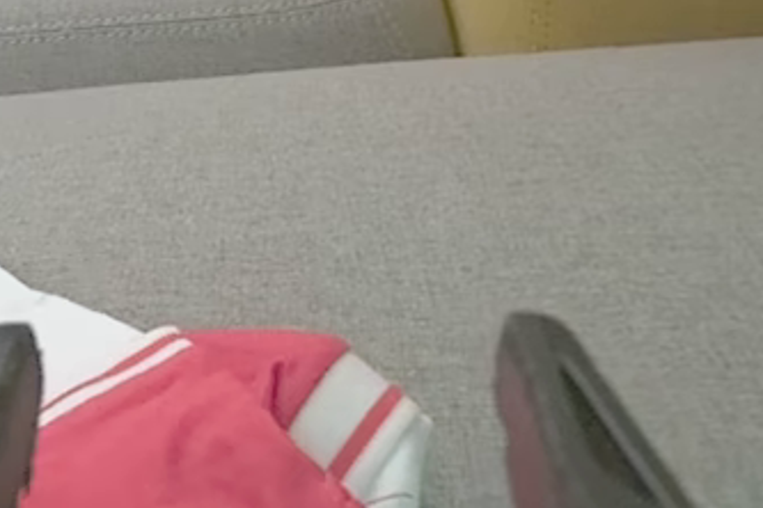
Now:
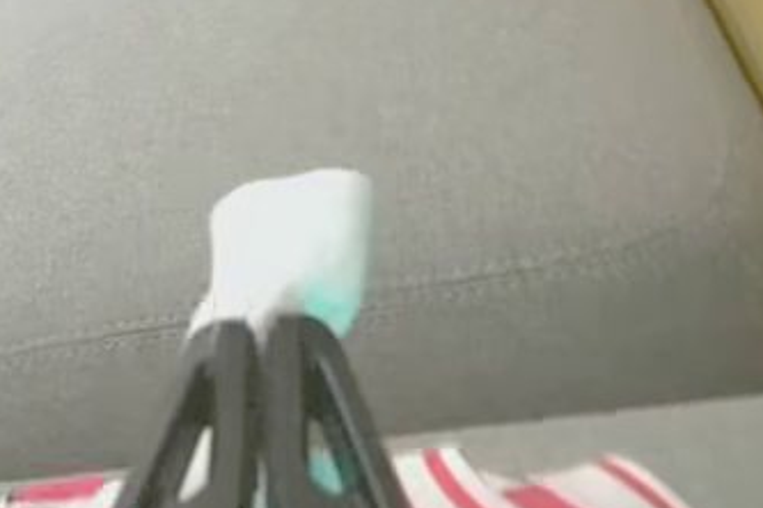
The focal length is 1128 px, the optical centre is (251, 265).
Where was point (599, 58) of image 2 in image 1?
out of view
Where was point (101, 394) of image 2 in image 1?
out of view
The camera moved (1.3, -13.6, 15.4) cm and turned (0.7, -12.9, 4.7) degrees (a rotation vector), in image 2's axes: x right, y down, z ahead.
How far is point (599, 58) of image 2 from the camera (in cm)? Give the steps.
In image 1: out of view, so can't triangulate
Estimated depth ≈ 53.5 cm
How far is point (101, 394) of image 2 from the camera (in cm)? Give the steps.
In image 1: out of view, so can't triangulate
Estimated depth ≈ 49.4 cm
